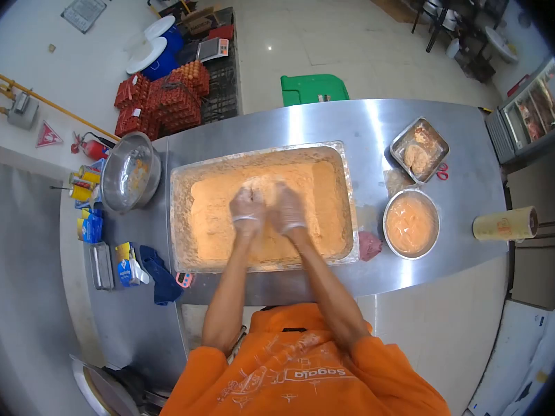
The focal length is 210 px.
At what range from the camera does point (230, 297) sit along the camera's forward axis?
1.312 feet

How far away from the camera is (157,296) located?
2.319 ft

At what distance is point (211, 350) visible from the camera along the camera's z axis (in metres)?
0.316

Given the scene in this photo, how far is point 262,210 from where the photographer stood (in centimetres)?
48.8

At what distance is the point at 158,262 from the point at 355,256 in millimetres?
726

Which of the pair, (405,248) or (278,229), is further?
(405,248)

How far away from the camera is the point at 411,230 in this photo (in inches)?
22.84

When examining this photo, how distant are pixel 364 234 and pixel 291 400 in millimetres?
521

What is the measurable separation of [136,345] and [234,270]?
0.799m

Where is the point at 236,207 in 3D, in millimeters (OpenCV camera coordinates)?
(-92, -1, 478)

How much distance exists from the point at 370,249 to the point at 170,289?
0.742 meters

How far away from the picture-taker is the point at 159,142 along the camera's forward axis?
32.03 inches

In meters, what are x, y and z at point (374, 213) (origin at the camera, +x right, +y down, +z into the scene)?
(0.323, 0.016, 0.662)

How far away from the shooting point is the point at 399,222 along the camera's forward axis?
0.587 metres

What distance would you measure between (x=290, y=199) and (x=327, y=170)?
0.253 metres

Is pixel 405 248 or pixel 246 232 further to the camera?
pixel 405 248

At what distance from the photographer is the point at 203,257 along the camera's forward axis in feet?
2.300

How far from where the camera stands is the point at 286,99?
1.103m

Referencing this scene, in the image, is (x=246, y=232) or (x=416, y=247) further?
(x=416, y=247)

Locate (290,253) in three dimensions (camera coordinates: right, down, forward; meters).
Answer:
(0.039, 0.135, 0.625)

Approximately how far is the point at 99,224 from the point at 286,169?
930 millimetres
